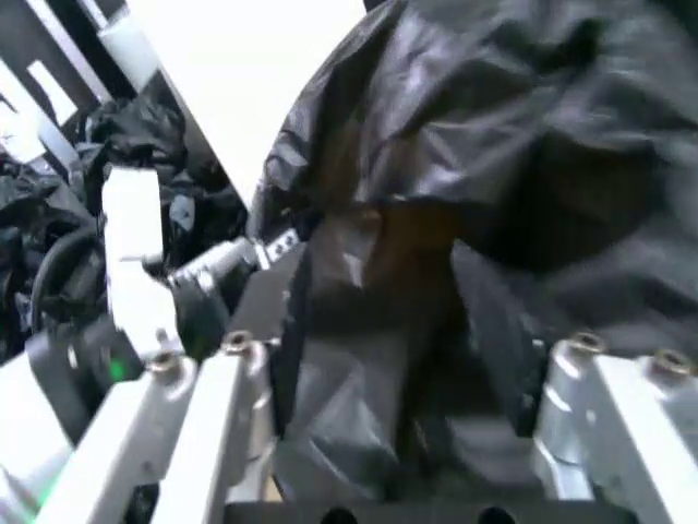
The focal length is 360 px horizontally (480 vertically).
Measured from the camera, the surface at (263, 145) is 26.7 inches away.
The surface at (323, 45) lies at roughly 19.4 inches from the camera.
The surface at (180, 254) lies at roughly 31.3 inches from the camera.
The image puts the surface at (88, 205) at a depth of 30.2 inches.
